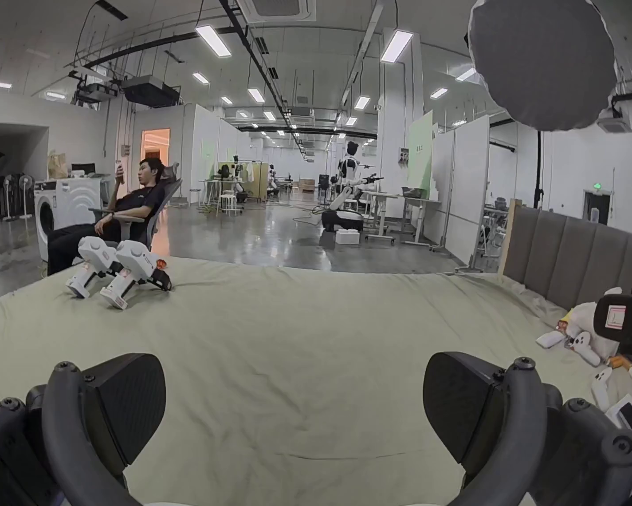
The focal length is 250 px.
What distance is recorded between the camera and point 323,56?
17.249 feet

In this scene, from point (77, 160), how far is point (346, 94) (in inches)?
302.04

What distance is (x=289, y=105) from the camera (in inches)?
274.37

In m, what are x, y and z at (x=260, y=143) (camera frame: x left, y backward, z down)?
(1.608, -6.756, -3.197)

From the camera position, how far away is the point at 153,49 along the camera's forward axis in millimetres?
4095

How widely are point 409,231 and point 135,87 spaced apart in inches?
284.68

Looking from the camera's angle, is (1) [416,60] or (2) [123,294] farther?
(1) [416,60]

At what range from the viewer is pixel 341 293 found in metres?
0.830

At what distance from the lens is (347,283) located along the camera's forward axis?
0.910m

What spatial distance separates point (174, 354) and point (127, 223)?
1211 millimetres

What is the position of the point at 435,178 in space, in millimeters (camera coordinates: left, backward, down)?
(-1931, -3642, -1152)

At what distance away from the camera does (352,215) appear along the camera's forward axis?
3.989m

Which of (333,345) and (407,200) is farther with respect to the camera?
(407,200)

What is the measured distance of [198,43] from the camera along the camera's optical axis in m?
4.217

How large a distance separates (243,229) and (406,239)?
106.95 inches

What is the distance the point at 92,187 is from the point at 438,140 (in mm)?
4668

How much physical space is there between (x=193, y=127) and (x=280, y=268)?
6.433 metres

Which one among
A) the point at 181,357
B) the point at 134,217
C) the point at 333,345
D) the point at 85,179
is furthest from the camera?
the point at 85,179

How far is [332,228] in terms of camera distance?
4008mm

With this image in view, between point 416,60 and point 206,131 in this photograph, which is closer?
point 416,60

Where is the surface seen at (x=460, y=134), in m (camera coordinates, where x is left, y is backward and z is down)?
(-1.945, -2.735, -1.512)

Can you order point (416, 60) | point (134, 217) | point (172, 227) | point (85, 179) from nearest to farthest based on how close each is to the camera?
point (134, 217)
point (85, 179)
point (172, 227)
point (416, 60)

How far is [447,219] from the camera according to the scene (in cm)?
324.3
